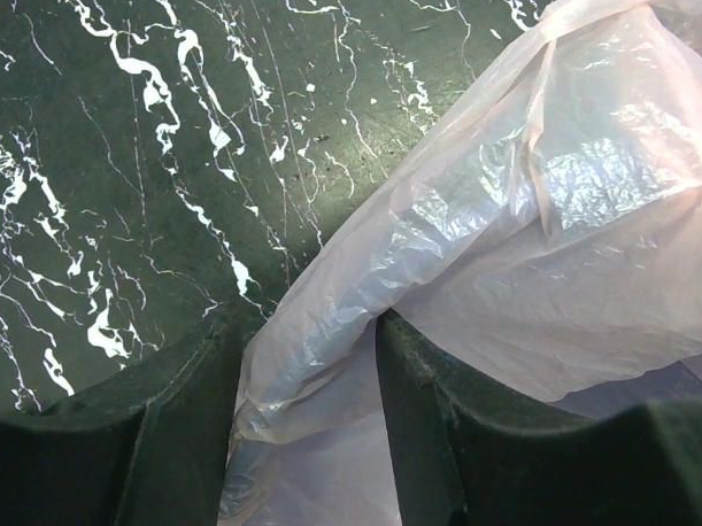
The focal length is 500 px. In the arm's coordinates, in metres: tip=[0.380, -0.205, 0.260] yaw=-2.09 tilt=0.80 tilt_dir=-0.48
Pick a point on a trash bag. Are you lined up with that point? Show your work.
Trash bag: at (576, 236)
Going straight down, the gripper lands at: (307, 314)
Gap right in the image ≈ 0.060 m
Gap up in the image ≈ 0.025 m
Image right, in the arm's axes = (cos(yaw), sin(yaw)) = (cos(-2.09), sin(-2.09)) = (-0.496, -0.868)
Image up, in the arm's axes = (-sin(yaw), cos(yaw)) = (0.868, -0.496)
Move = gap right × image right + gap up × image up = 0.060 × (-0.496, -0.868) + 0.025 × (0.868, -0.496) = (-0.008, -0.064) m
New position = tip + move = (0.380, -0.205) + (-0.008, -0.064) = (0.372, -0.269) m
Length of the move = √((-0.008)² + (-0.064)²) = 0.064 m
Lined up (within 0.02 m)? 0.064 ≥ 0.02, so no
